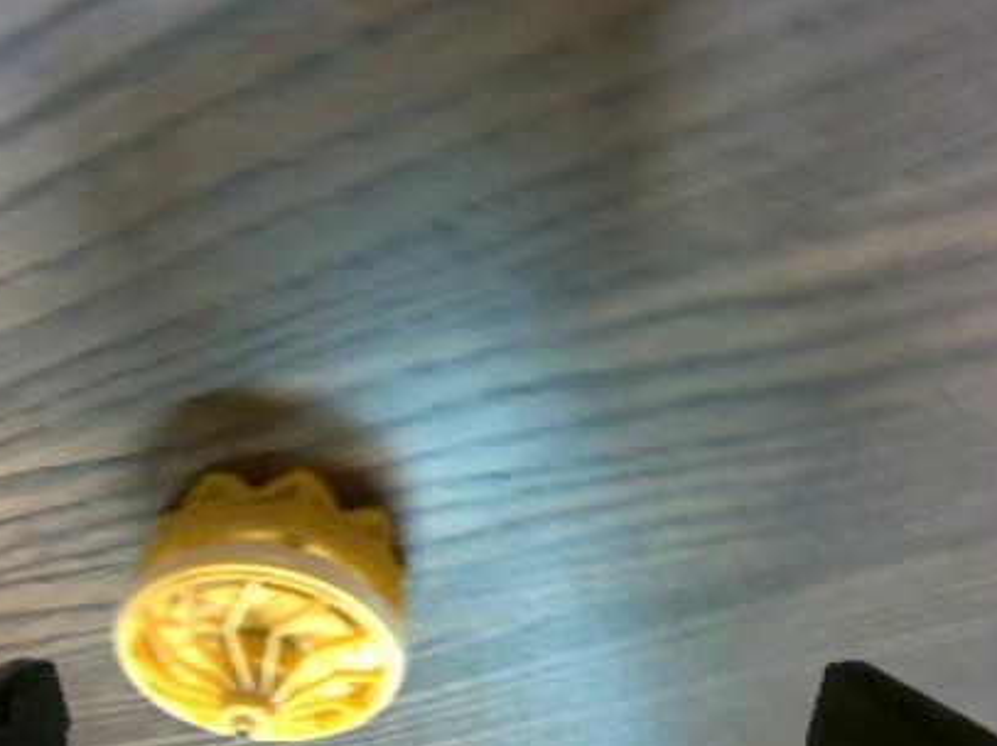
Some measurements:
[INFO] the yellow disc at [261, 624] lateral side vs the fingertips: Left
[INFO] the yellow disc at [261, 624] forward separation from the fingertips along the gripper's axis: 3.4cm
